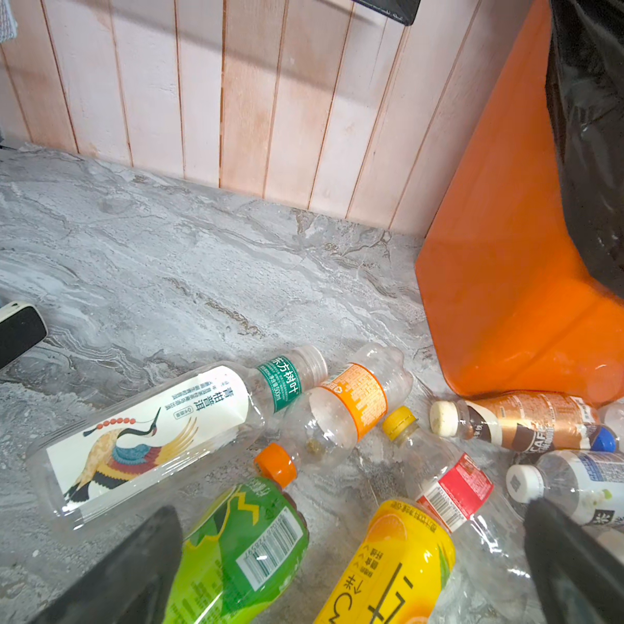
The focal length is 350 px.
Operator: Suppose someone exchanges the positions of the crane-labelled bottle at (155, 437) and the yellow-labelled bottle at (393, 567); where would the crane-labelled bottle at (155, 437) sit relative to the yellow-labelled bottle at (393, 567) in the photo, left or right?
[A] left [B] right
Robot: [B]
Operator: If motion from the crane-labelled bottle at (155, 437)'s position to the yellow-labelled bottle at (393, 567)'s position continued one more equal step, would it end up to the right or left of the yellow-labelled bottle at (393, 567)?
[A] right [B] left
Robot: [A]
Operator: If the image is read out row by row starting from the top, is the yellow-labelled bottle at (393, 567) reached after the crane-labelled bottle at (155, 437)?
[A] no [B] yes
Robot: [B]
